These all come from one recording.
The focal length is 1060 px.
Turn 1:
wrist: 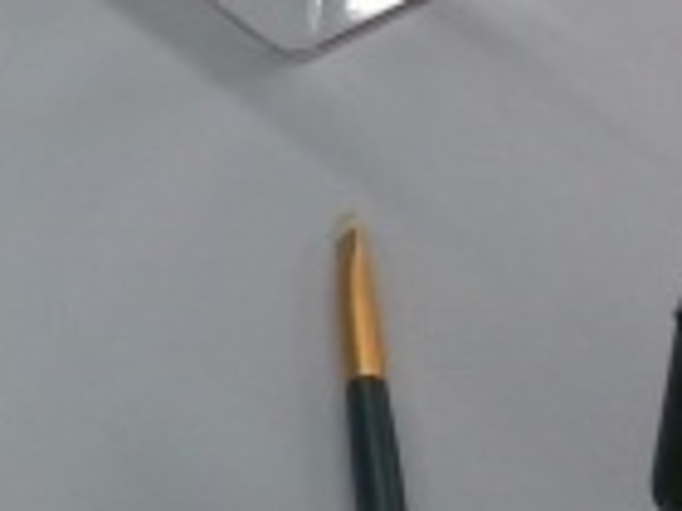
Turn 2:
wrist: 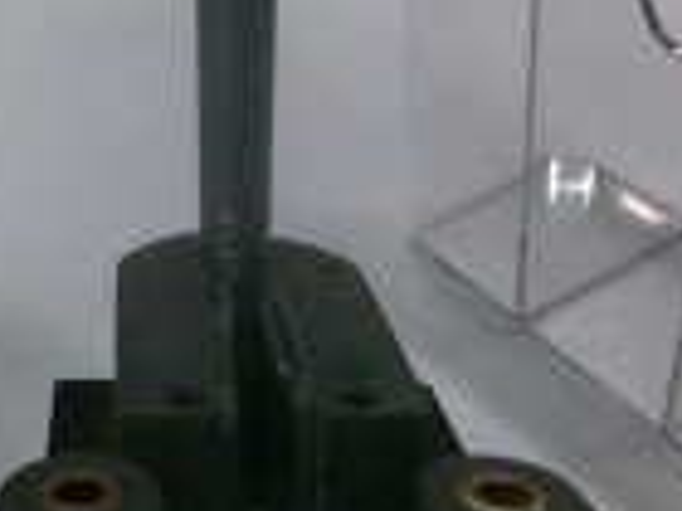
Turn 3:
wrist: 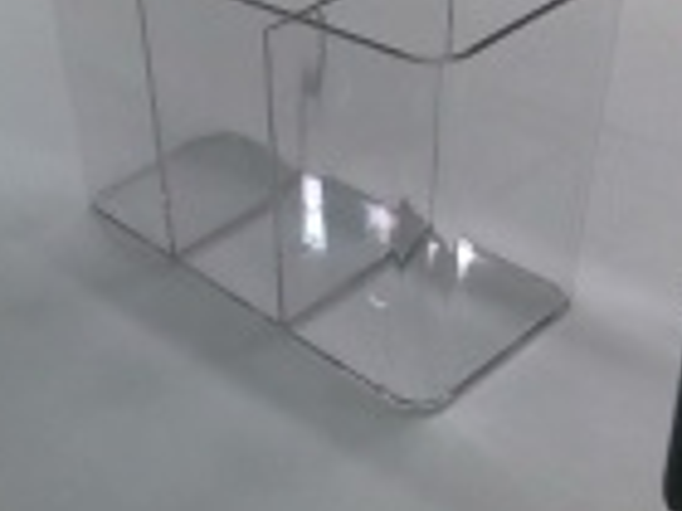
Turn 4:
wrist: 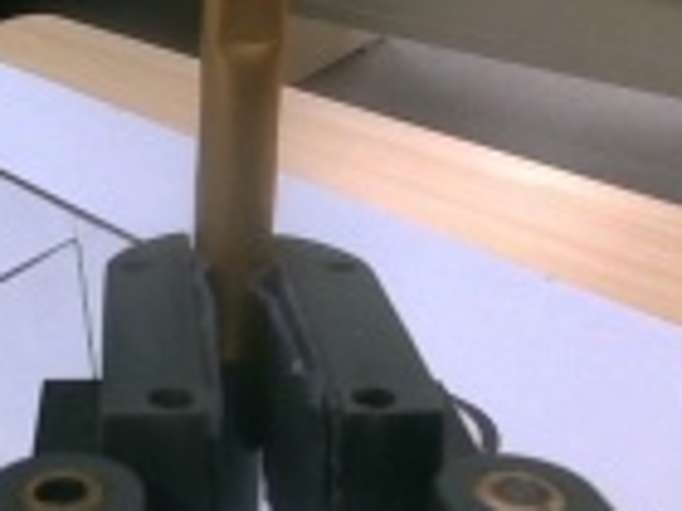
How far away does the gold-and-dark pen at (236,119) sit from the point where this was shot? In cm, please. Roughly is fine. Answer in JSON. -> {"answer_cm": 9}
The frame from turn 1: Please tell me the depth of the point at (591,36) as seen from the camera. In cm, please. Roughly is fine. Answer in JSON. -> {"answer_cm": 28}
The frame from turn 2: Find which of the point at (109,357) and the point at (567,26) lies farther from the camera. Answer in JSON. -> {"answer": "point at (109,357)"}
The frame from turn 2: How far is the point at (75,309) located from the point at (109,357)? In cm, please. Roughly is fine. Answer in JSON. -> {"answer_cm": 2}
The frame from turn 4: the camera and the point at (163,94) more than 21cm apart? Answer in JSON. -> {"answer": true}
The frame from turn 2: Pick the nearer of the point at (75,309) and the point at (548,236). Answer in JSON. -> {"answer": "point at (548,236)"}
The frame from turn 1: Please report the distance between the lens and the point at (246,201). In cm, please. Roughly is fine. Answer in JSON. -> {"answer_cm": 22}
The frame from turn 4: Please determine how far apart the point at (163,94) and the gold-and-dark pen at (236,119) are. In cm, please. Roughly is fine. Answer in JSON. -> {"answer_cm": 44}
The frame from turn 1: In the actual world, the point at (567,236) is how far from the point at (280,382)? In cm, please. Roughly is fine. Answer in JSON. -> {"answer_cm": 7}
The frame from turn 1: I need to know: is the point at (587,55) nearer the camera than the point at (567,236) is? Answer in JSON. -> {"answer": false}
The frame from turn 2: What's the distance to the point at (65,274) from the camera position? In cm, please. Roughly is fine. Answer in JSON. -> {"answer_cm": 28}
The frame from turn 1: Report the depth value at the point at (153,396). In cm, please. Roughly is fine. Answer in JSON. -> {"answer_cm": 19}
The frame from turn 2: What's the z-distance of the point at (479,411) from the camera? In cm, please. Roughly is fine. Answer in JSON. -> {"answer_cm": 24}
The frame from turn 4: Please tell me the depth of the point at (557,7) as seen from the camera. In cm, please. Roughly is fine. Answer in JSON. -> {"answer_cm": 149}
